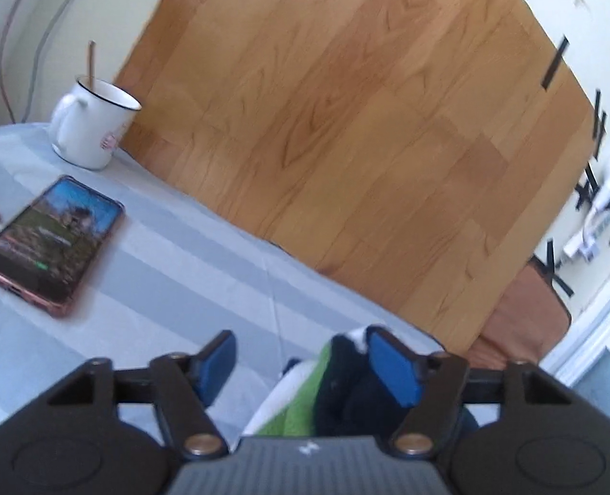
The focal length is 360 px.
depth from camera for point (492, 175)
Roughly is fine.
54 cm.

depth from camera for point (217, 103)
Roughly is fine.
47 cm.

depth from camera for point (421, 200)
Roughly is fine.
55 cm.

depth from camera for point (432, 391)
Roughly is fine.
8 cm.

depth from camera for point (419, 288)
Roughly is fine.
62 cm.

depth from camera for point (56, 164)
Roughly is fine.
32 cm.

